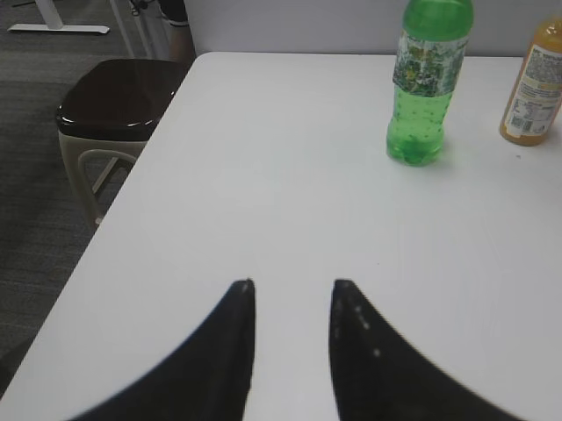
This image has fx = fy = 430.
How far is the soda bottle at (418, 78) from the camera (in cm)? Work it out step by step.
Actual size ≈ 5.9 cm
Edge pixels: (392, 74), (455, 85)
Size in the image = √((455 - 392)² + (85 - 74)²) = 64 px
Distance from the camera = focal length · actual size / size in the image = 430 · 5.9 / 64 = 39.6 cm
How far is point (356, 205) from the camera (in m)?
0.441
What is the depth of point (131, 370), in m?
0.337
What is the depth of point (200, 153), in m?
0.509
